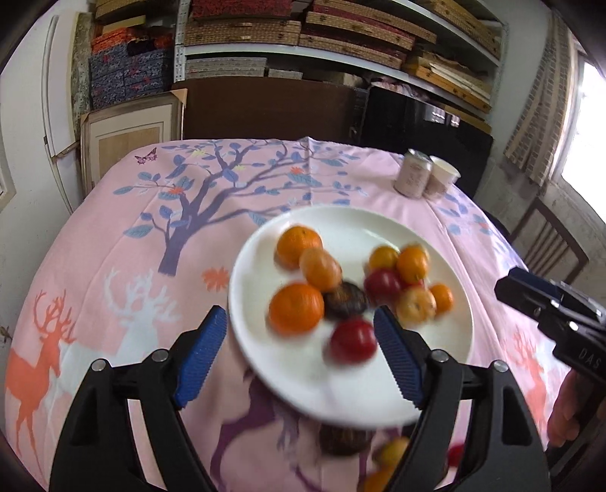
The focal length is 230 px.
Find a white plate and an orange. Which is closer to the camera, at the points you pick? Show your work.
White plate: at (360, 397), depth ≈ 15.9 cm
Orange: at (295, 240), depth ≈ 22.9 cm
Comparison: 15.9 < 22.9
Closer to the camera: white plate
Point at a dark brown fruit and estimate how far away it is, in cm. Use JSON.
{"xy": [348, 301], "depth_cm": 20.2}
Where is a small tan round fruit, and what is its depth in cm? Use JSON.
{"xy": [415, 308], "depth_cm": 19.7}
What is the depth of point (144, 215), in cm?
28.6
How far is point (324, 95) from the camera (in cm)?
94.2
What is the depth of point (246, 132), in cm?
100.1
